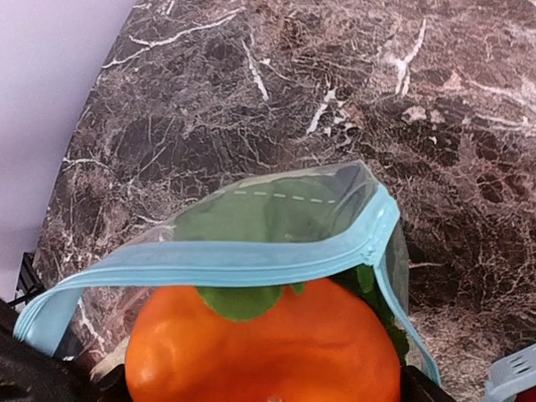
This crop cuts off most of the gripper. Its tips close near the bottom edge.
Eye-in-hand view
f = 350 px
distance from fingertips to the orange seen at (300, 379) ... 1 inch
